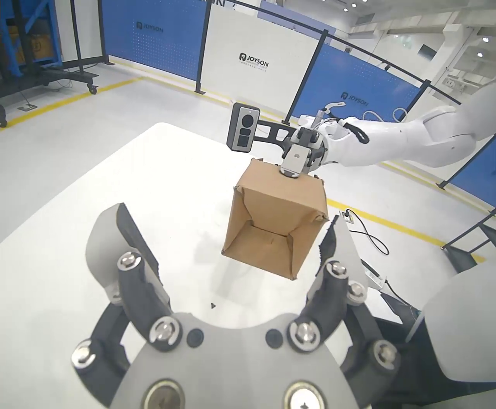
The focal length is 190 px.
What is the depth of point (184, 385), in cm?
4.7
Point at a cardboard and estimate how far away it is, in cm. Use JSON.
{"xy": [278, 216], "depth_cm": 16.5}
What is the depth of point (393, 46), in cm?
324.1
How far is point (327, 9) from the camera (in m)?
3.581
